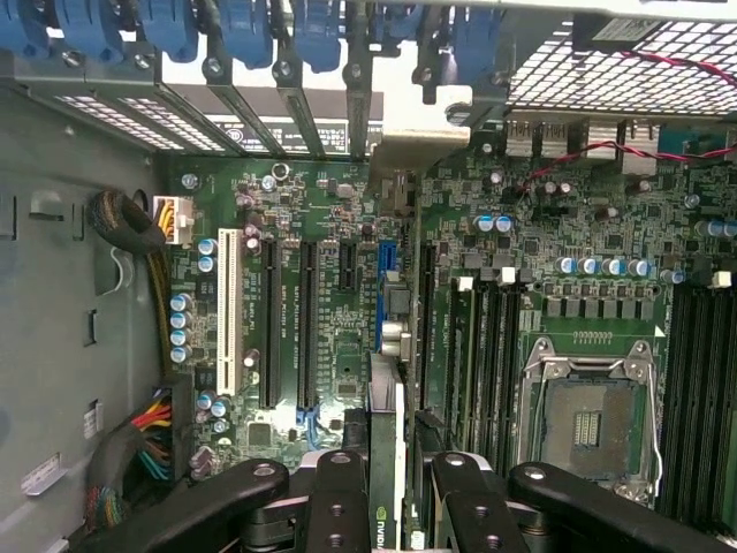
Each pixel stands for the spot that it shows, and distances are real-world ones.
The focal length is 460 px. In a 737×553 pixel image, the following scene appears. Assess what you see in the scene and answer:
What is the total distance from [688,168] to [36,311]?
0.310m

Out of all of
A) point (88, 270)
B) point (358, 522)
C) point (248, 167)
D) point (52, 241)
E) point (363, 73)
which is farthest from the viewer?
point (248, 167)

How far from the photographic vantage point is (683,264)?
24.8 cm

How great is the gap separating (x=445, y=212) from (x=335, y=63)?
0.130 meters

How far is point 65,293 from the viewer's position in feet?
0.551

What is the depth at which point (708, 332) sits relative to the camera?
0.249 meters

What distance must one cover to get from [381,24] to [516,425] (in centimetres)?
21.3

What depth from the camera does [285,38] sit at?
126mm

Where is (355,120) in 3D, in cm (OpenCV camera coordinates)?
(-0.5, -6.0, 16.8)

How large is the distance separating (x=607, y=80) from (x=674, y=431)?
7.89 inches

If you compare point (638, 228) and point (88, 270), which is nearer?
point (88, 270)

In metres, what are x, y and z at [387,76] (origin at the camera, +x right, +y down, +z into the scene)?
(0.006, -0.059, 0.131)

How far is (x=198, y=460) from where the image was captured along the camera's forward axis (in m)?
0.242

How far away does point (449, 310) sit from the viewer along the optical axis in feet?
0.806

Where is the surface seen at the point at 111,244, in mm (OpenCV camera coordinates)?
(-113, -16, 199)

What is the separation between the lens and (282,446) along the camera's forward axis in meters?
0.249

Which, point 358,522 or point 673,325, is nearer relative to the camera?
point 358,522

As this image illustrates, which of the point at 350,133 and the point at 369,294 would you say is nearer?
the point at 350,133

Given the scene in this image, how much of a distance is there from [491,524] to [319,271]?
0.177m

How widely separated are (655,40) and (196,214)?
0.683 ft

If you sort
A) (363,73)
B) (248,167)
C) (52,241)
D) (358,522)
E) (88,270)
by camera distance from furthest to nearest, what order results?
(248,167) > (88,270) > (52,241) > (363,73) > (358,522)

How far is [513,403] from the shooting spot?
25.0 centimetres

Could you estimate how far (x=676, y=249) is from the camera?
0.247 metres
